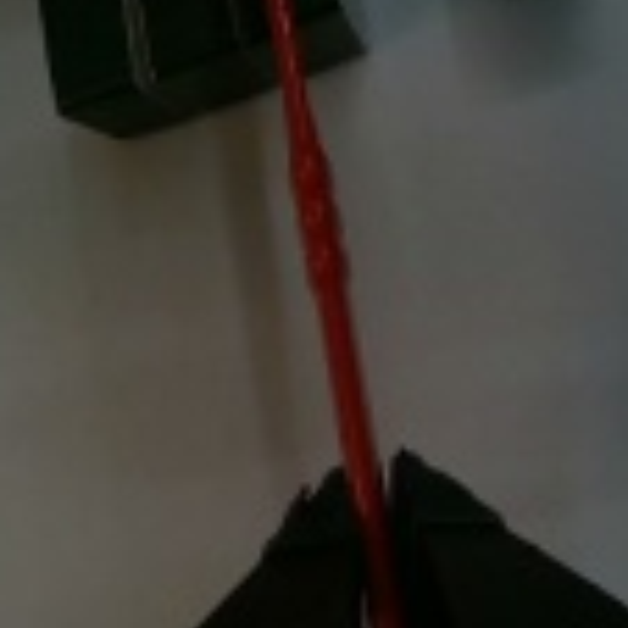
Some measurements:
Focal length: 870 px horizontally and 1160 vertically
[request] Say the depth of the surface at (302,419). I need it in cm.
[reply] 21.9 centimetres
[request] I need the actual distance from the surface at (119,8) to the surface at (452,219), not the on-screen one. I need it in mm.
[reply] 84 millimetres
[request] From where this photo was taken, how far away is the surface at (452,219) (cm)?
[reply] 21.1 centimetres
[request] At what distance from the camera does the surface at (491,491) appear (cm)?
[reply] 20.9 centimetres
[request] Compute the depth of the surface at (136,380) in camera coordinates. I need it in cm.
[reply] 22.8 centimetres
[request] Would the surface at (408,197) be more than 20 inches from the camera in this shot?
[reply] no
